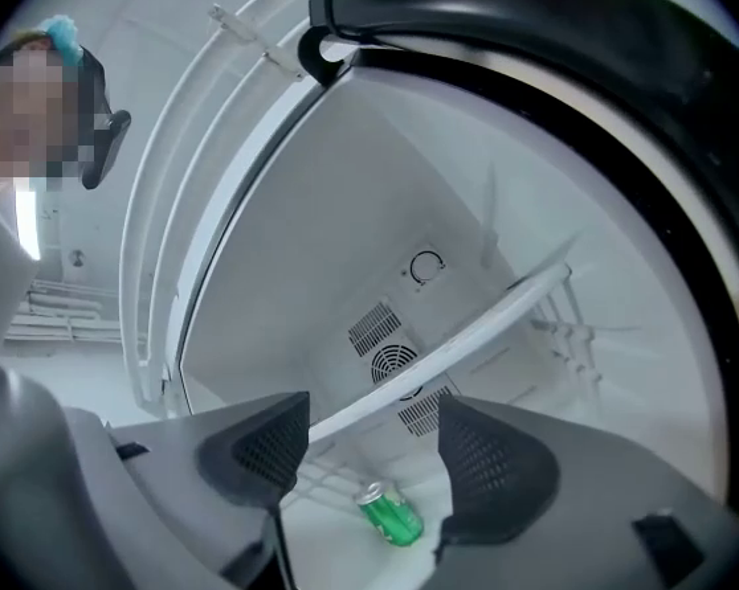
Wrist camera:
Prompt: From where this photo was taken, how far away is the surface at x=465, y=320? (in centimetres) Answer in a sentence.
Response: The distance between the lens and the surface at x=465, y=320 is 23.1 cm.

Prompt: what is distance between the surface at x=408, y=416 and the surface at x=256, y=299
(in centimetres) Answer in a sentence.
Response: From the surface at x=408, y=416 to the surface at x=256, y=299 it is 25.0 cm.

Prompt: Camera distance of the surface at x=274, y=323? (in centimetres) Answer in a sentence.
Response: The surface at x=274, y=323 is at a depth of 25.0 cm.

Prompt: please estimate depth for the surface at x=437, y=214
(in centimetres) Answer in a sentence.
Response: Along the camera's viewing axis, the surface at x=437, y=214 is 21.1 cm out.

Prompt: Check if the surface at x=542, y=218 is closer to camera than the surface at x=256, y=299. True or false?
Response: True.

Prompt: What distance is the surface at x=408, y=416 from the camera at? (in centimetres) Answer in a sentence.
Response: From the viewpoint of this photo, the surface at x=408, y=416 is 25.4 cm away.

